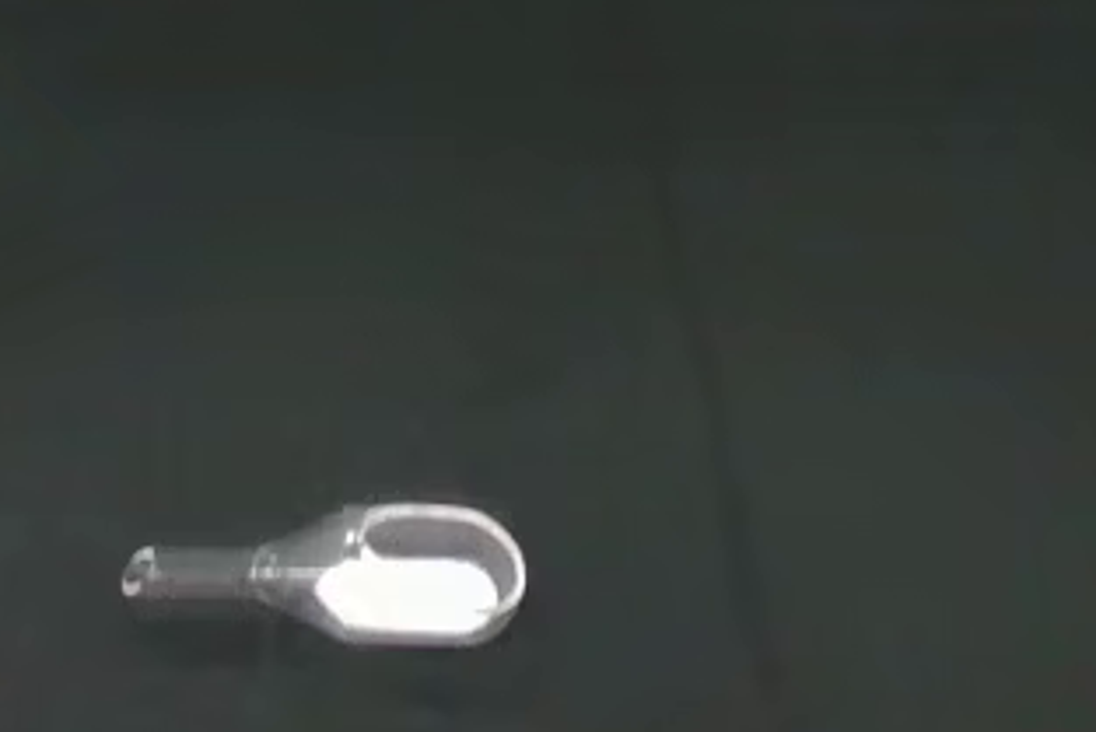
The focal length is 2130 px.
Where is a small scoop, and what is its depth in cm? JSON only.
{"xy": [432, 576], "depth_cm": 57.1}
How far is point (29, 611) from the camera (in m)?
0.567
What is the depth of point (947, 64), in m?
0.745
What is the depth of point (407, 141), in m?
0.709
